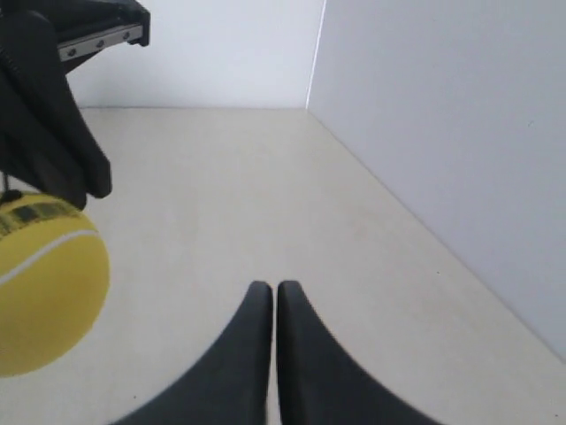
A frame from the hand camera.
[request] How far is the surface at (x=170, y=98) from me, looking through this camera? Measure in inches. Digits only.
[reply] 30.9
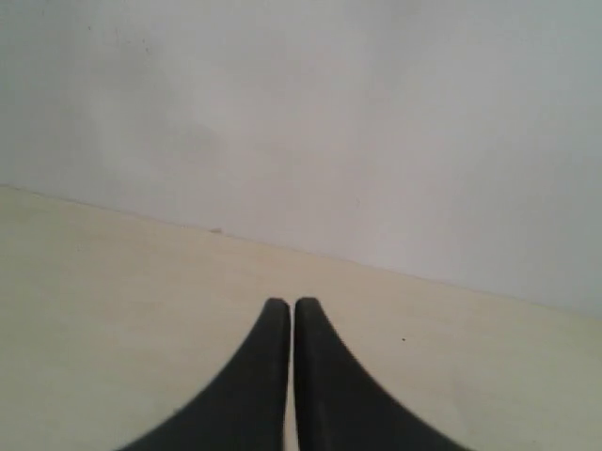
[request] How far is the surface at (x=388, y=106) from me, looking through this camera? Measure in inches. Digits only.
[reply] 24.3
